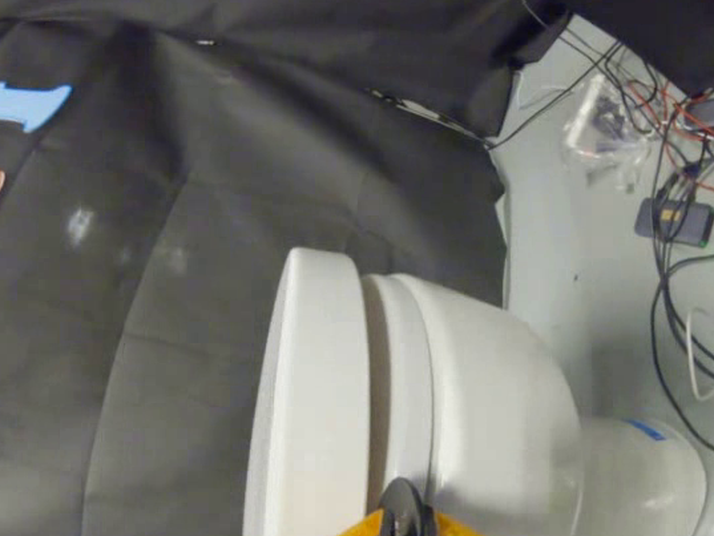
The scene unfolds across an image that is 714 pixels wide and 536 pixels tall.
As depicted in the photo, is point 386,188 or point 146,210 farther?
point 386,188

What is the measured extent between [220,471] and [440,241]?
66.6 cm

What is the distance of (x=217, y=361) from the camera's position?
716 millimetres

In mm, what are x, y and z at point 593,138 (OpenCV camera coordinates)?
(349, -248, 578)

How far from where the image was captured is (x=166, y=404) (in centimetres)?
65.8

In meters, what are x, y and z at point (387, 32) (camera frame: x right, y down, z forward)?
(0.048, -0.647, 0.885)

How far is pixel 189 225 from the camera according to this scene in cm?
79.1

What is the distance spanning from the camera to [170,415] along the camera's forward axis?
0.65m

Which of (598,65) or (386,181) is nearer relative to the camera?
(598,65)

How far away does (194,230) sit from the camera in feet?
2.60

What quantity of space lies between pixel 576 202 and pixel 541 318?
23.6 cm

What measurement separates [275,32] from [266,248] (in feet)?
1.98

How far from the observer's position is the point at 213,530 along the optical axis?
1.959 ft

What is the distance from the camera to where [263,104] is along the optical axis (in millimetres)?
881

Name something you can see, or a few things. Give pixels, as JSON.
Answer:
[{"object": "white toilet", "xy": [467, 412]}]

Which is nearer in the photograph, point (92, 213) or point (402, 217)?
point (92, 213)

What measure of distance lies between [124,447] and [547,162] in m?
0.98

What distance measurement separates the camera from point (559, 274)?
66.6 centimetres
